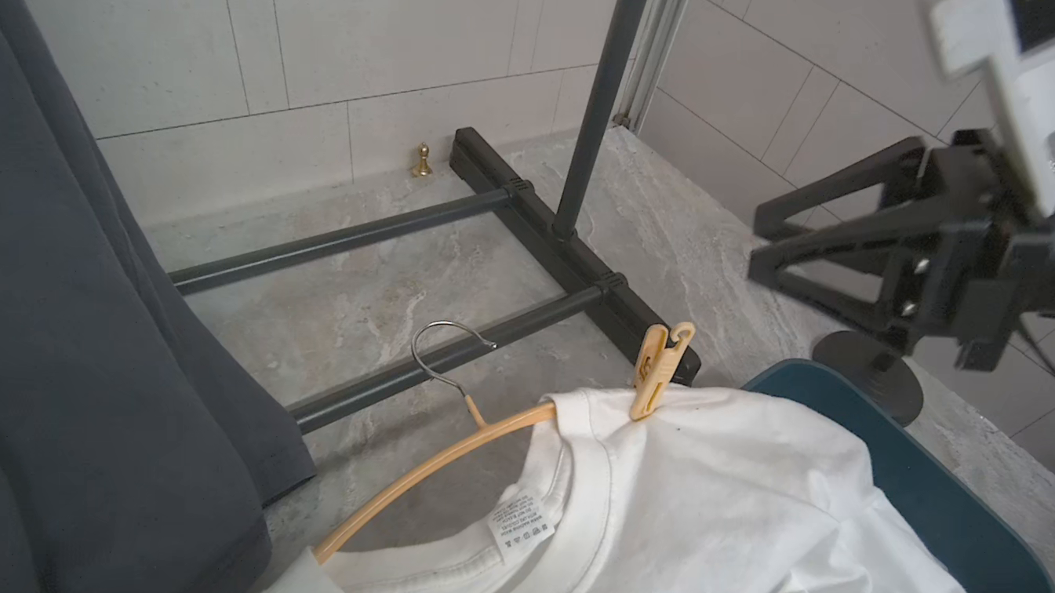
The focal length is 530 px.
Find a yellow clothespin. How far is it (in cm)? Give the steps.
Pixel: (663, 355)
Opposite edges: (630, 412), (672, 328)
Apparent size = sqrt((672 - 630)^2 + (412 - 328)^2) = 94 px
Physical size: about 5.3 cm
Distance from the camera = focal length * physical size / apparent size = 530 * 5.3 / 94 = 29.9 cm
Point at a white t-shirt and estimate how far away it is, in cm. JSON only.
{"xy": [678, 508], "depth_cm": 28.3}
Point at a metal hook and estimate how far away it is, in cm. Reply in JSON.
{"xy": [443, 378], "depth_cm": 42.1}
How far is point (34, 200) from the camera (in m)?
0.215
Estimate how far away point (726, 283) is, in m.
0.600
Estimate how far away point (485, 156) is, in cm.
58.3
